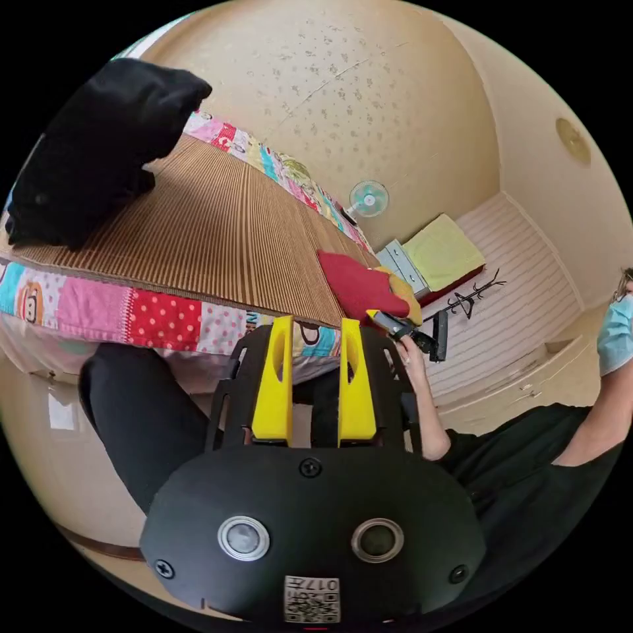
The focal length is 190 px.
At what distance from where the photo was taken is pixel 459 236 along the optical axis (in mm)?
2473

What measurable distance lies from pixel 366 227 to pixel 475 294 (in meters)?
2.189

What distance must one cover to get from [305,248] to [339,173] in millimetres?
1856

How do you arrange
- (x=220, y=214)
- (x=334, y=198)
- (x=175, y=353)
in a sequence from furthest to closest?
1. (x=334, y=198)
2. (x=220, y=214)
3. (x=175, y=353)

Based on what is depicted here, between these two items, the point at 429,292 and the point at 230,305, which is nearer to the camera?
the point at 230,305

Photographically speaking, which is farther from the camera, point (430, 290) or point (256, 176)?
point (430, 290)

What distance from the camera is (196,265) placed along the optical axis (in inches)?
14.70

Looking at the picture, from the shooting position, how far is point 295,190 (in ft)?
4.255

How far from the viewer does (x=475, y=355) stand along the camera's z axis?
2483mm

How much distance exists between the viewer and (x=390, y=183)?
2097 mm

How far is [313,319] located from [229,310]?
284 millimetres

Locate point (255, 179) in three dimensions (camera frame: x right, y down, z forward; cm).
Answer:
(-37.1, -83.3, 85.3)

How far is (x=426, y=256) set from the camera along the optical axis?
112.66 inches

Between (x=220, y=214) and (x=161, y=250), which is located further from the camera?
(x=220, y=214)

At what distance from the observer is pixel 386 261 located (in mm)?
3100

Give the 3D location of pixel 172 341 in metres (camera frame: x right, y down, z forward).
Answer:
(-0.290, 0.039, 0.298)

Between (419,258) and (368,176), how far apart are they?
1697 millimetres

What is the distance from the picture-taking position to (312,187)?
1676 mm

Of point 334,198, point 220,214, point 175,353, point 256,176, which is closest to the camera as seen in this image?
point 175,353

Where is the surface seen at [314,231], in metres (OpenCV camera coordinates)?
(-0.028, -0.579, 1.098)

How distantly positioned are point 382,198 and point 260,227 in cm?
198.2

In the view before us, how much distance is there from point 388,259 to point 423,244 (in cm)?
73.8

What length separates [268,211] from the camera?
77.3 centimetres
